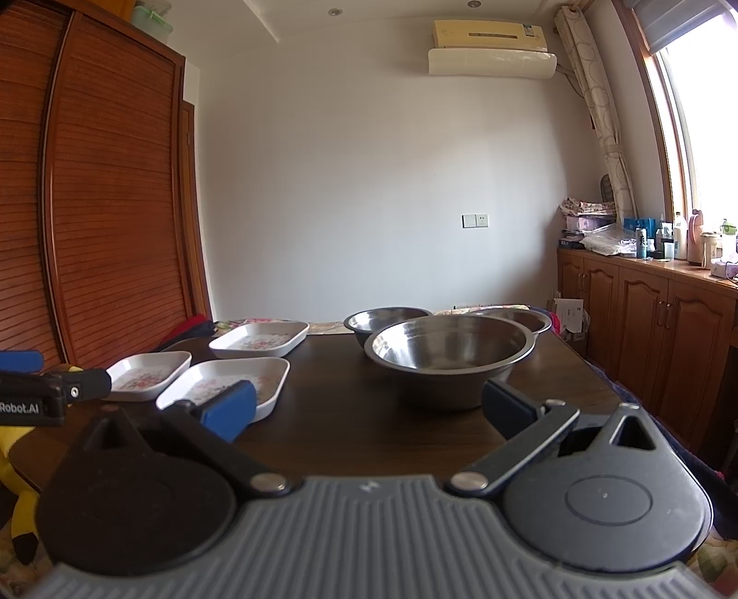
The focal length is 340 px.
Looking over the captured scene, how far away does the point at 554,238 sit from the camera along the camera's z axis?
2.091m

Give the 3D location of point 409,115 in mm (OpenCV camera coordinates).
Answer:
(245, -1253, 2016)

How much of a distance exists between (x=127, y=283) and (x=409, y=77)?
209.5 centimetres

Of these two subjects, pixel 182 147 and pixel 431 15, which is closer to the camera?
pixel 182 147

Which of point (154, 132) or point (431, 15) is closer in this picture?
point (154, 132)

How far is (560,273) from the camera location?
2.088 m

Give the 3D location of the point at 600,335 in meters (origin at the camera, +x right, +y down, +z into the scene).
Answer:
(1.265, 0.175, 1.579)

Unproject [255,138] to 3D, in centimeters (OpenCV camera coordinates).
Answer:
(-83.5, -118.5, 213.2)

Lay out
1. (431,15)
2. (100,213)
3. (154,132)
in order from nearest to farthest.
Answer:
(100,213) → (154,132) → (431,15)

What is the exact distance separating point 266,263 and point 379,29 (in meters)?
1.928

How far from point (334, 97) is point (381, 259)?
1.185 metres

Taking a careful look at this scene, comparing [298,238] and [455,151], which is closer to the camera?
[455,151]

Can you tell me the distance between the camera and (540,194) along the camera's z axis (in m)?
2.041

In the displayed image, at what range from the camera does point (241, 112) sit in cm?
209.5

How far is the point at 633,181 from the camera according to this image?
1520 mm

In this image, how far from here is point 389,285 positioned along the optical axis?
227.8 cm

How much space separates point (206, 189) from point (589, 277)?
8.724 ft

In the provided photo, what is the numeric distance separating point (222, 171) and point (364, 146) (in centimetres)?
105.5

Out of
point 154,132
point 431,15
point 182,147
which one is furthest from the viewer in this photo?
point 431,15

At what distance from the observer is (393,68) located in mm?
1944

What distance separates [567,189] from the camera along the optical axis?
6.574 ft

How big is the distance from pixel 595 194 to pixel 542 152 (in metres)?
0.504

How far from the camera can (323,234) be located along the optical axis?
2.243m
